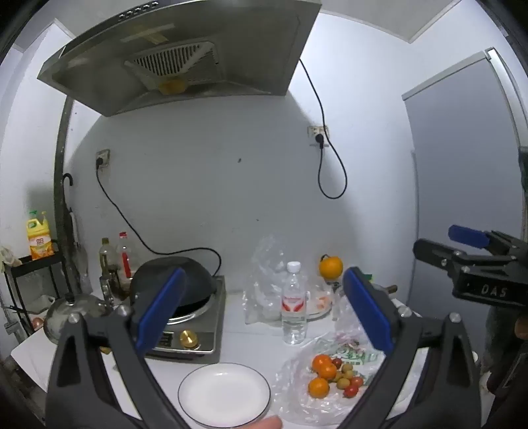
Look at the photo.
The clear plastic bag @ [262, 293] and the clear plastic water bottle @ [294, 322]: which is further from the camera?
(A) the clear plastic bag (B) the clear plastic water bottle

A

